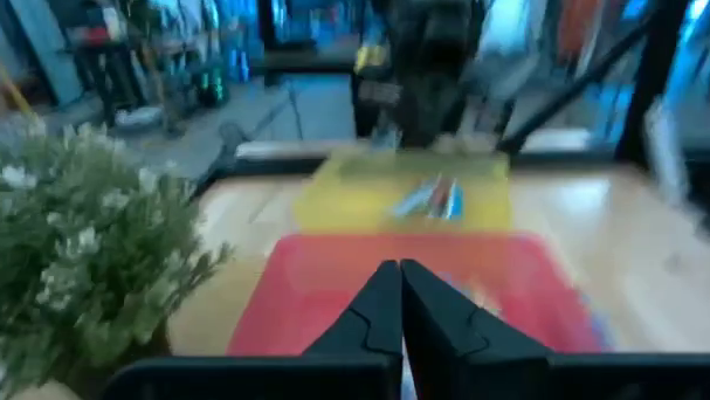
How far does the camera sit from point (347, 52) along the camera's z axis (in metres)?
1.04

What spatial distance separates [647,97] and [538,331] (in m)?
0.46

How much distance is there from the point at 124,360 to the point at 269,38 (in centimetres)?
101.6

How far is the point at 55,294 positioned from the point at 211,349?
0.19 metres

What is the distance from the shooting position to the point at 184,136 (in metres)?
3.42

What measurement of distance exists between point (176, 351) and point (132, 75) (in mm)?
4140

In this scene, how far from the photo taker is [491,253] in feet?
1.18

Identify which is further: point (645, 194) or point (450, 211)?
point (645, 194)

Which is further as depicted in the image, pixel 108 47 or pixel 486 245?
pixel 108 47

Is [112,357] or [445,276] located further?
[445,276]

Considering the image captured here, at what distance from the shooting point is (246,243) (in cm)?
50.4

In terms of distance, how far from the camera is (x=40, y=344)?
0.641 ft

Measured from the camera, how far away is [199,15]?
12.446 ft

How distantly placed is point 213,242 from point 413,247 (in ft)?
0.94

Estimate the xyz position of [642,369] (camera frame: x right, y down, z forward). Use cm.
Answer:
(2.7, 1.6, 3.4)

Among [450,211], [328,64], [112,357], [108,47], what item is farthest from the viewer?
[108,47]

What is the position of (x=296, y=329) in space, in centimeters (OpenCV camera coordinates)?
(-5.6, 12.3, 36.0)

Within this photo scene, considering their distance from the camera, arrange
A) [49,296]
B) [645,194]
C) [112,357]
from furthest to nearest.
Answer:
[645,194] → [112,357] → [49,296]

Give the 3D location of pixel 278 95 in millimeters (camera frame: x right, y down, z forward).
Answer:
(-792, -1092, 3978)

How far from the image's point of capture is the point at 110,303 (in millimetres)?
212

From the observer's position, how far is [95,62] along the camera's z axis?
11.681ft

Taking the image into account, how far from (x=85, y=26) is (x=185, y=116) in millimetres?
1119

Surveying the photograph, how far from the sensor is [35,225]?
7.87 inches
